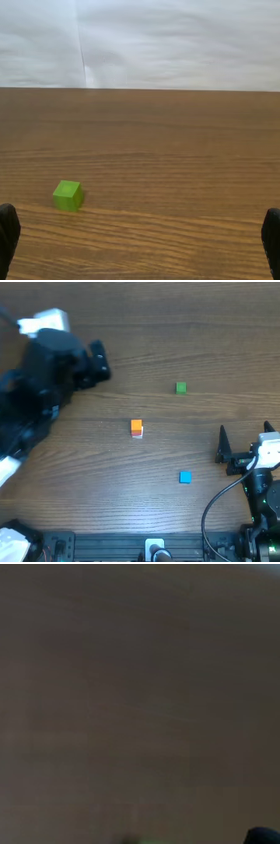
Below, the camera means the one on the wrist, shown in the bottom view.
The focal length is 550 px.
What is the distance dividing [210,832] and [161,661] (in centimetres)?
16.7

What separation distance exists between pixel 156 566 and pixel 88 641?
150 mm

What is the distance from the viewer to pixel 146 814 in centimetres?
49.7

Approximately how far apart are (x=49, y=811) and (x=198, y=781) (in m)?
0.157

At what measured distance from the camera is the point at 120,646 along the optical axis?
0.554 metres

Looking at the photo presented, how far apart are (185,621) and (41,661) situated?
188 mm

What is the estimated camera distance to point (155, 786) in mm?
514

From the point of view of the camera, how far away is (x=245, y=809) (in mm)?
562

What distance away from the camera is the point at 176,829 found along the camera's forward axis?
51.0cm

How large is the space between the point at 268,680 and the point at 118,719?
0.207 metres

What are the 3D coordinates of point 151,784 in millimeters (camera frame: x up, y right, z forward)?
(-71, 8, 513)

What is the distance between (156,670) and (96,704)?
86mm

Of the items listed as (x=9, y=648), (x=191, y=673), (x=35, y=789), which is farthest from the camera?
(x=191, y=673)

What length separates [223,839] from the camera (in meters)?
0.533

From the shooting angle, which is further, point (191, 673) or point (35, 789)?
point (191, 673)

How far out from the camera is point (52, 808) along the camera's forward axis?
448 millimetres

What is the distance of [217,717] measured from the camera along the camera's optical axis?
589 millimetres

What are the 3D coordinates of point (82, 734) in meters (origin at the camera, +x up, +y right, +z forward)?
(-0.027, -0.050, 0.491)

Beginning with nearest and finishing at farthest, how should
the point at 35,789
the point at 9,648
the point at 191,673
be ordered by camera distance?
the point at 35,789 → the point at 9,648 → the point at 191,673

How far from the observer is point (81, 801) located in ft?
1.526

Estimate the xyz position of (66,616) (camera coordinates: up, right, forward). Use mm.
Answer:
(84, -70, 530)
